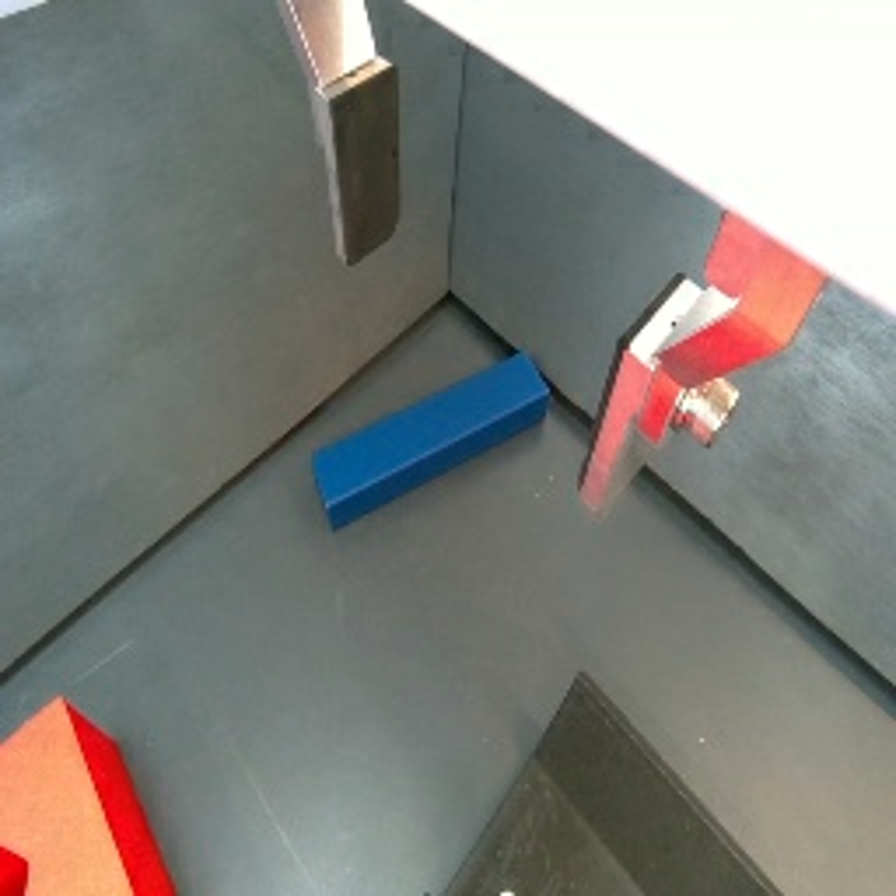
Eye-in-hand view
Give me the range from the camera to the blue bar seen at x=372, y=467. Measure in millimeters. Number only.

320

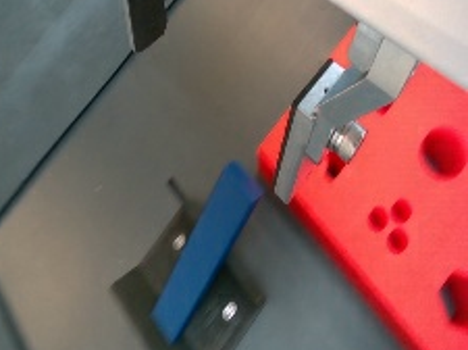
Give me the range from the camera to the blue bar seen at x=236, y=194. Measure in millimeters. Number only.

260

